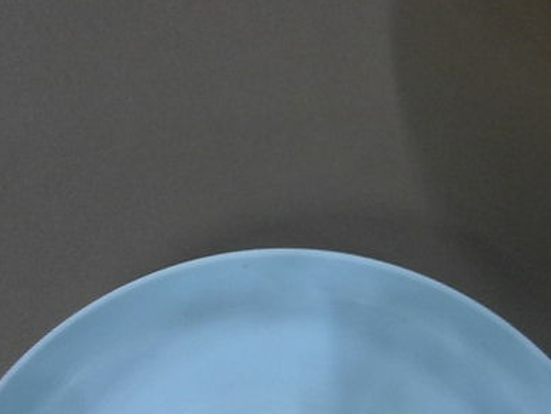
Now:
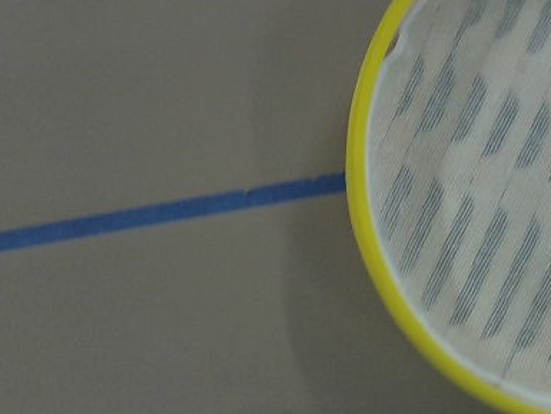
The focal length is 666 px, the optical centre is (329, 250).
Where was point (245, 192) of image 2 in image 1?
out of view
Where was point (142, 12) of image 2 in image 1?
out of view
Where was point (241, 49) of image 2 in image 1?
out of view
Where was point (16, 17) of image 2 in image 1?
out of view
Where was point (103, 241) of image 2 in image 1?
out of view
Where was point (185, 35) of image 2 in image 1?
out of view
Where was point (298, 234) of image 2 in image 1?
out of view
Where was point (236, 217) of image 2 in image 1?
out of view
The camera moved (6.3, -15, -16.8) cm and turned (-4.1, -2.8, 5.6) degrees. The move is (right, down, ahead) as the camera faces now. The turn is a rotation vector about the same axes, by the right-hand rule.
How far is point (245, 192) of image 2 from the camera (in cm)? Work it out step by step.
Same point in image 1: out of view, so can't triangulate
Depth by eye ≈ 35.2 cm
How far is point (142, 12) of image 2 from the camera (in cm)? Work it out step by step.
Same point in image 1: out of view, so can't triangulate
Depth by eye ≈ 35.3 cm
